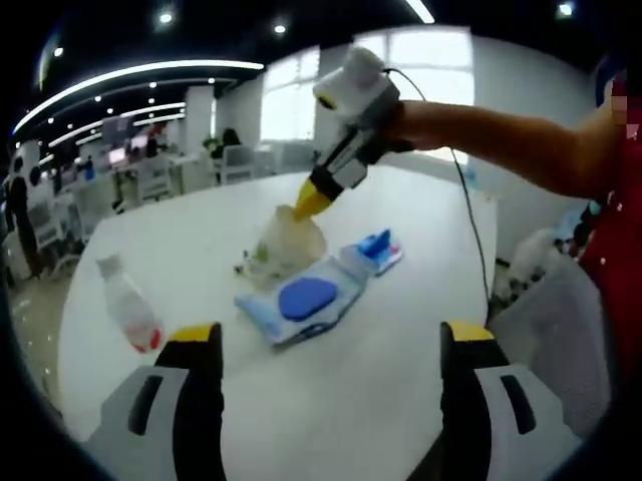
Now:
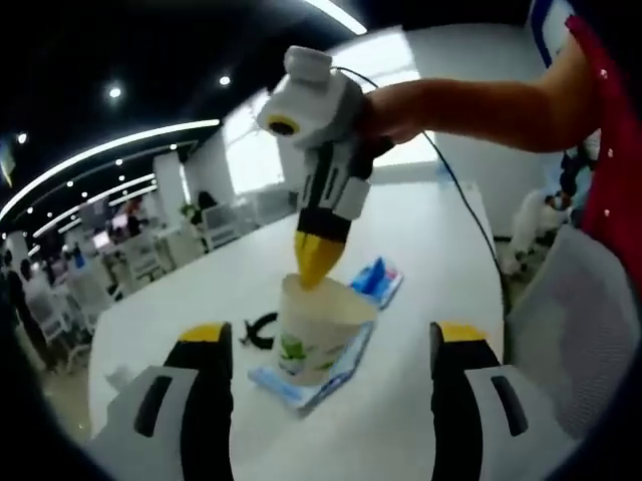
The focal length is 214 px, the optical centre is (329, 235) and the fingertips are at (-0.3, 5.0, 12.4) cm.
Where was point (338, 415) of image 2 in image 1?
[314, 360]
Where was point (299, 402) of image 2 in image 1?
[277, 338]
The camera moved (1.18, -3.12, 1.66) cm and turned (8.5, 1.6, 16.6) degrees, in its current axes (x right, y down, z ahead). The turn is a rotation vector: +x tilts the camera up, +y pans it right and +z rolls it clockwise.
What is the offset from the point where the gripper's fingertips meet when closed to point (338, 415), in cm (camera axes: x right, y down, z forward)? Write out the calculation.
Same point in image 1: (314, 360)
Lens distortion: too large to triangulate
Depth ≈ 19.6 cm
Right of the camera ≈ 1.1 cm
Down from the camera ≈ 22.6 cm
From the fingertips = (right, down, depth) - fingertips = (1.1, 22.6, 19.6) - (-0.3, 5.0, 12.4) = (1.4, 17.6, 7.2) cm
Is that point where the fingertips would close? no
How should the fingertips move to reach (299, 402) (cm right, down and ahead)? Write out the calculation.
Same point in image 1: (277, 338)
Lens distortion: too large to triangulate
Depth ≈ 20.9 cm
Right of the camera ≈ -3.9 cm
Down from the camera ≈ 21.4 cm
From the fingertips = (right, down, depth) - fingertips = (-3.9, 21.4, 20.9) - (-0.3, 5.0, 12.4) = (-3.6, 16.4, 8.5) cm
Is that point where the fingertips would close? no
